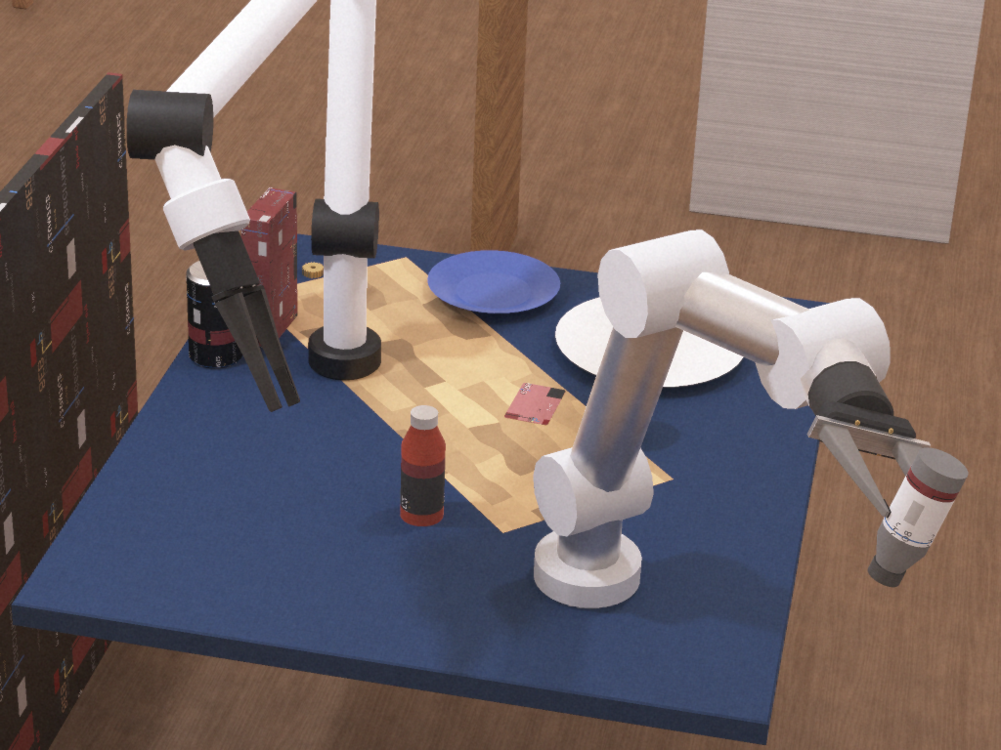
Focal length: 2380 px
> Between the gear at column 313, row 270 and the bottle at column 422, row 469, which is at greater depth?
the gear
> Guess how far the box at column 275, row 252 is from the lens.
approx. 290 centimetres
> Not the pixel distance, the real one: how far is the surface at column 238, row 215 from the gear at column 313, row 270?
approx. 81 centimetres
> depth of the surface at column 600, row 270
approx. 228 centimetres
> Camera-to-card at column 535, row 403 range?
approx. 286 centimetres
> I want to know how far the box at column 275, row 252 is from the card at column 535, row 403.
approx. 37 centimetres
